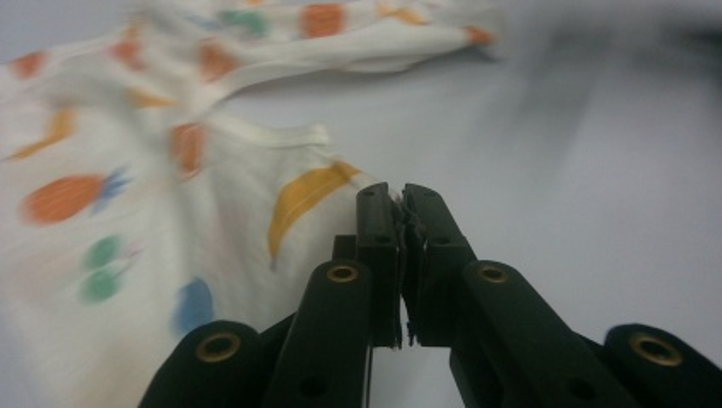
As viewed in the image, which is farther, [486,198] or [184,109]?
[184,109]

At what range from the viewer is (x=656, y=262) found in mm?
179

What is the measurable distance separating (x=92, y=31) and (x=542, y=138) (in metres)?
0.30

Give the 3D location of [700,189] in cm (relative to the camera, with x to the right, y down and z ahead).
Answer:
(18.9, -0.8, 20.4)

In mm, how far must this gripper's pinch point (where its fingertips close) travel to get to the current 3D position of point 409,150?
104

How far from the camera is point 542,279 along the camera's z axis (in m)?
0.17

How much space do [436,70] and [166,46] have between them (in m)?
0.17

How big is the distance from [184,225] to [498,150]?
6.76 inches

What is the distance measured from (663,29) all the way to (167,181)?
370 millimetres

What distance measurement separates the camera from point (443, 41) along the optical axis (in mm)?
231

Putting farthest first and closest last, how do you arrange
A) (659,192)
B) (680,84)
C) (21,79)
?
(680,84) → (21,79) → (659,192)

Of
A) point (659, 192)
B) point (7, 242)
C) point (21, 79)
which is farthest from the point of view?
point (21, 79)

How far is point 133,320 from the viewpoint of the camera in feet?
0.50

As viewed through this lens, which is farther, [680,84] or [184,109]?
[680,84]

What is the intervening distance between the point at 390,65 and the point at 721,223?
7.98 inches

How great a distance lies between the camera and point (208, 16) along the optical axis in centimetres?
22.8

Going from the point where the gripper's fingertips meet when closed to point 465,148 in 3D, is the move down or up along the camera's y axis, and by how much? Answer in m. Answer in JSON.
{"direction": "up", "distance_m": 0.039}

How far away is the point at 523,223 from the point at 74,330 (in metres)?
0.21

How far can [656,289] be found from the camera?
171 mm

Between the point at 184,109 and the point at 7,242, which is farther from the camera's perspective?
the point at 184,109

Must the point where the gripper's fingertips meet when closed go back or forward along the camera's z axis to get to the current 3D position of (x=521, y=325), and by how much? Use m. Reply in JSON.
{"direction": "back", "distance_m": 0.057}

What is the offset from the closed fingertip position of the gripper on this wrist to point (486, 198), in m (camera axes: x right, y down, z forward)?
(0.056, -0.011, 0.080)

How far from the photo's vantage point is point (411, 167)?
0.20m

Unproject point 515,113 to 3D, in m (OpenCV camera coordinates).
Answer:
(0.095, -0.057, 0.228)

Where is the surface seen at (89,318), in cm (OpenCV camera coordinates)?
(-11.3, 4.7, 15.2)

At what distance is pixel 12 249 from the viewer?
0.17 m

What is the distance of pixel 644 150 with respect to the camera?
21.8 cm
